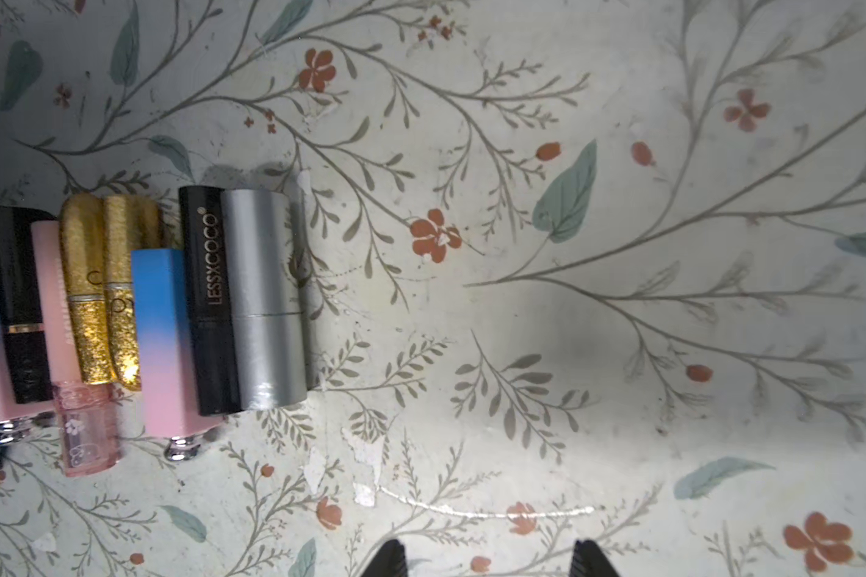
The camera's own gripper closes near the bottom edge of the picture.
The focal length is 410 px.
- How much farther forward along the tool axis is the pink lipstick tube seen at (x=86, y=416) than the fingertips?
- Roughly 8.1 centimetres ahead of the tips.
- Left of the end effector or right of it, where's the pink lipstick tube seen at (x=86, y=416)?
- Left, no doubt.
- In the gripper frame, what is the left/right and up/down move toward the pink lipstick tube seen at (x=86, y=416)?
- The gripper should go 17.9 centimetres to the left and 2.4 centimetres down.
